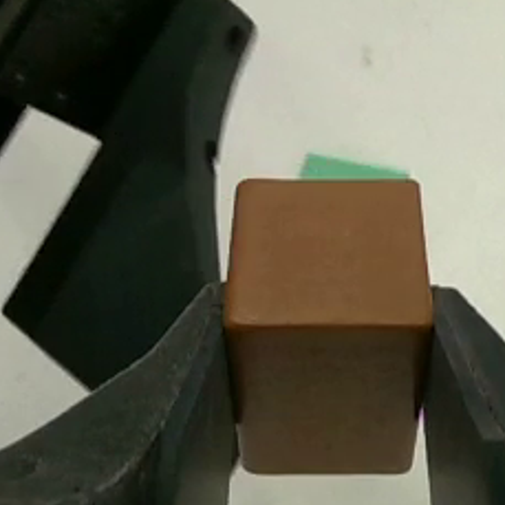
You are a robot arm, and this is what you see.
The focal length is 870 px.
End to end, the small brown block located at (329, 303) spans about 0.046 metres.
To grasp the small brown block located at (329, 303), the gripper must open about 0.028 metres.
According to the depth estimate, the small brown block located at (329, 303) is 0.115 metres from the camera.
